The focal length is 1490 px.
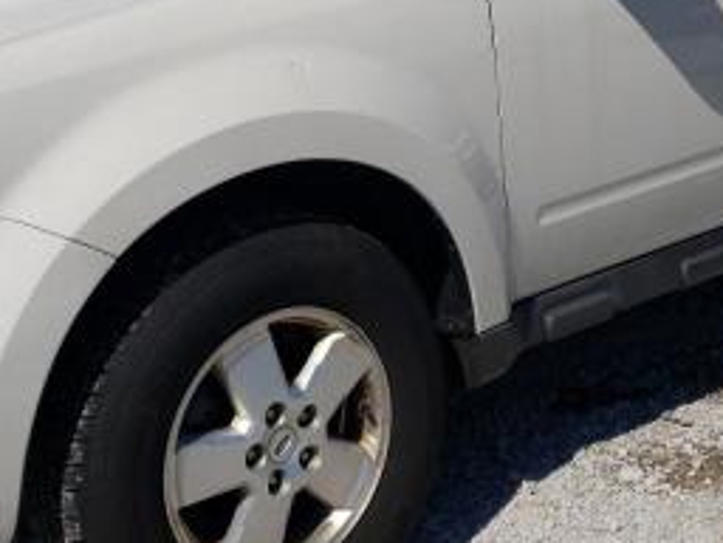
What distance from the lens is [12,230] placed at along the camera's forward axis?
236cm

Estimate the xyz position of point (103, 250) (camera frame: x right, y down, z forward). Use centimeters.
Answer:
(-42, -4, 243)

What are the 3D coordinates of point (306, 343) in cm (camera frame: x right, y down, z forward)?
(-11, 14, 287)

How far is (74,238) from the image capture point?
2.39 meters

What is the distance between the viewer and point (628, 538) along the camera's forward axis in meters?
3.31

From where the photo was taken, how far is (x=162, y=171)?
248 cm

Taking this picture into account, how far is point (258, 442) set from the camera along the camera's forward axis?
9.02ft

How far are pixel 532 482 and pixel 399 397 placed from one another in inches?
30.5

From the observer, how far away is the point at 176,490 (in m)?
2.67

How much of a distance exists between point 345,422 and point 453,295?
34 cm

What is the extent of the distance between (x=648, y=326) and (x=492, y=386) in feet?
2.19

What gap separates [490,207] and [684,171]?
638mm

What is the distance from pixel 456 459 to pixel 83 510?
4.57ft

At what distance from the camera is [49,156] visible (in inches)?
94.6

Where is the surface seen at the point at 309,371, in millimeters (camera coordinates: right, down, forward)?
(-98, 186, 2808)

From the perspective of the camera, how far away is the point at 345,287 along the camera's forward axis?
280 centimetres

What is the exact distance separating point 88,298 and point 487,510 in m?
1.35

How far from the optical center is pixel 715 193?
3527mm
